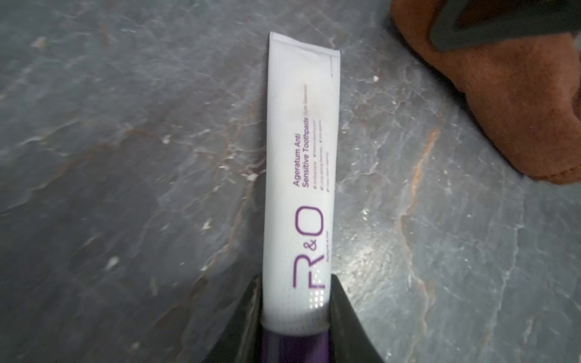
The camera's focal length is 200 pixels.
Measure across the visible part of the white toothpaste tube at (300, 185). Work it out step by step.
Physical span ≈ 15.3 cm
Endpoints: (297, 336), (304, 43)
Apparent span = √((304 - 297)² + (336 - 43)²) = 293 px
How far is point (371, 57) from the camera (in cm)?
15.0
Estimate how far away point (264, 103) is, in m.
0.124
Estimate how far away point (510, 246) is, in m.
0.139
